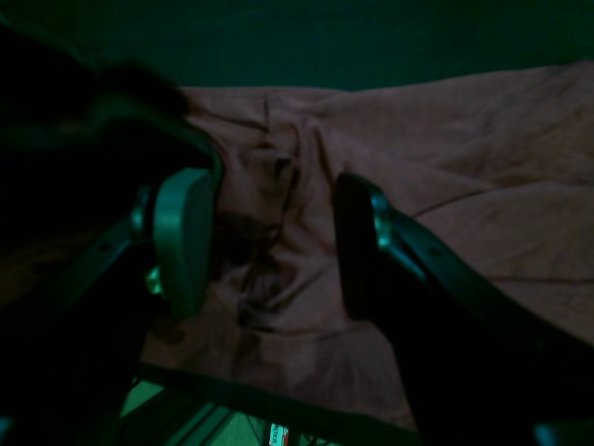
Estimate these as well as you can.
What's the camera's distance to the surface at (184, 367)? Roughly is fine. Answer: about 22 cm
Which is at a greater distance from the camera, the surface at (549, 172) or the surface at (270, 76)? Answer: the surface at (270, 76)
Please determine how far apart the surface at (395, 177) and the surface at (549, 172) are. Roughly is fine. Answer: about 8 cm
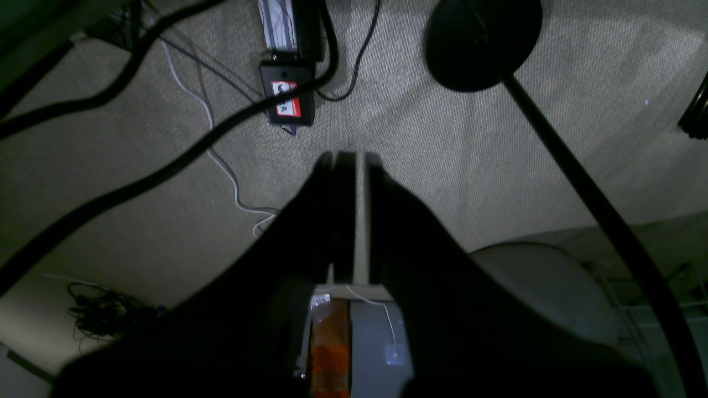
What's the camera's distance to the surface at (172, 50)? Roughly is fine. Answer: about 62 cm
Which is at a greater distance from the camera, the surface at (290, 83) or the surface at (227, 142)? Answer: the surface at (227, 142)
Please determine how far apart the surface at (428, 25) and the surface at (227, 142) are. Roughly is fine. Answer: about 55 cm
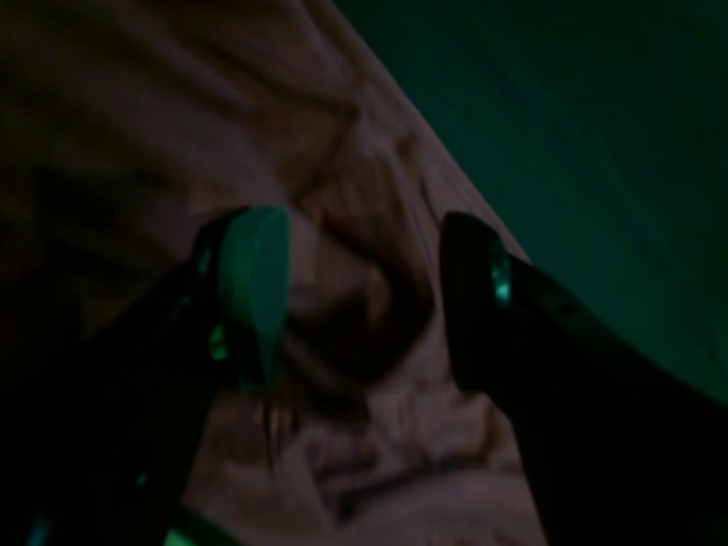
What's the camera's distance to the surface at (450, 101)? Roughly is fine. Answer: about 18 cm
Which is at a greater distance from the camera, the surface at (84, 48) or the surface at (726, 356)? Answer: the surface at (726, 356)
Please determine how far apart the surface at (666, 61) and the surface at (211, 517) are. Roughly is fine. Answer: about 31 cm
